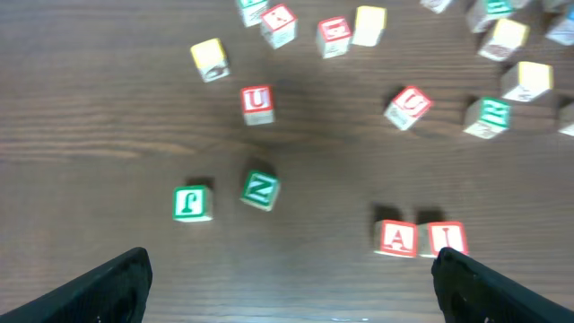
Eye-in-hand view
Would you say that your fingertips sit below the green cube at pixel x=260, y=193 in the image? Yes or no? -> Yes.
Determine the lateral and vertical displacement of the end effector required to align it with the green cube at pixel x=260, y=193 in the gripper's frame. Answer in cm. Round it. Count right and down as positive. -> [-3, 8]
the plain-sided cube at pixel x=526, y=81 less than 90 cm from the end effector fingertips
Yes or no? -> Yes.
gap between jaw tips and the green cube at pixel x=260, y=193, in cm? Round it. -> 18
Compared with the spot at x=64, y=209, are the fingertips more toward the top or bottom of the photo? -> Bottom.
